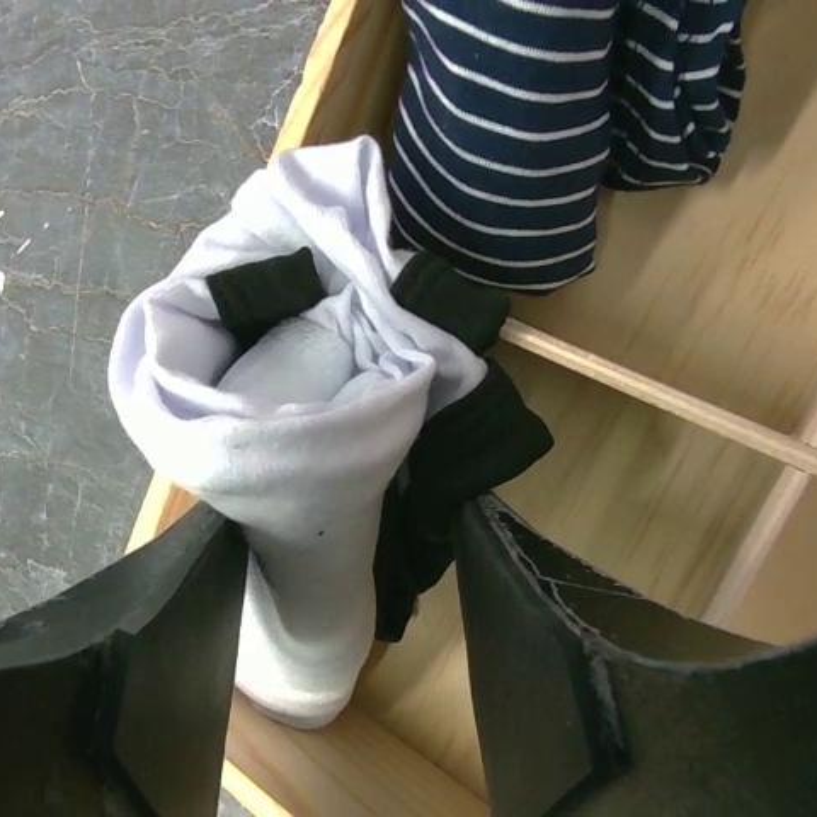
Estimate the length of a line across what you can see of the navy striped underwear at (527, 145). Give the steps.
True span ≈ 6.4 cm
Endpoints: (394, 145), (725, 145)
Span in pixels = 725 − 394 = 331 px
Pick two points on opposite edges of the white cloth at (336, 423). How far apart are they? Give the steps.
True span ≈ 5.2 cm
Endpoints: (188, 489), (481, 360)
Span in pixels = √((481 − 188)² + (489 − 360)²) = 320 px
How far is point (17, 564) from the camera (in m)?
0.265
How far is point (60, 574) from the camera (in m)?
0.254
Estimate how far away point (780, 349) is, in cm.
14.8
